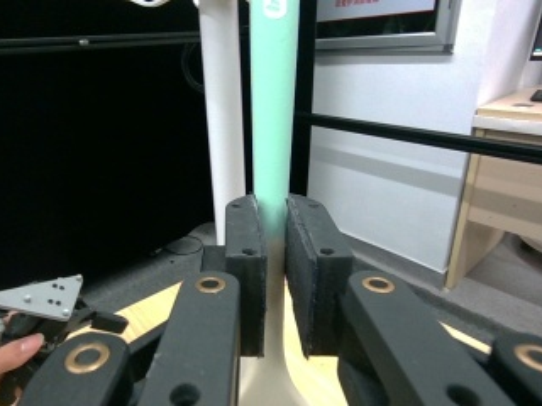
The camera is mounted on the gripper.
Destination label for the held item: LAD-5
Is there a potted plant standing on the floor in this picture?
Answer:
No, there is no potted plant in view.
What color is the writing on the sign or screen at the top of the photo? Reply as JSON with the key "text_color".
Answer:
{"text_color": "red"}
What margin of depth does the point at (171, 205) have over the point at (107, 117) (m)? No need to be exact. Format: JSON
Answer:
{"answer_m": 0.4}
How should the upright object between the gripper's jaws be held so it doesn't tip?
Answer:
Grip it firmly and keep it upright.
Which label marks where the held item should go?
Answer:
The held item should go to LAD-5.
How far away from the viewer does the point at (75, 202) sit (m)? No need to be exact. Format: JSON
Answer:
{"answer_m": 1.4}
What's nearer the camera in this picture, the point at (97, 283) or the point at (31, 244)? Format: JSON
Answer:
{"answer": "point at (31, 244)"}
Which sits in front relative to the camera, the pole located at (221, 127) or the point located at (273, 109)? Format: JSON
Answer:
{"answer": "point located at (273, 109)"}
